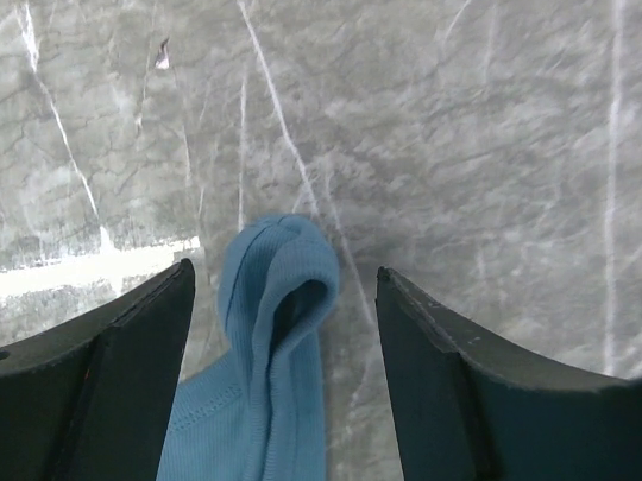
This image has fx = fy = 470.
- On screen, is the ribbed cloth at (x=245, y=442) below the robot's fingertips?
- Yes
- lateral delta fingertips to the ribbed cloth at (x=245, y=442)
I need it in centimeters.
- Left: 2.0 centimeters
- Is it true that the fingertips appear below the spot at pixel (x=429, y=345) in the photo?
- No
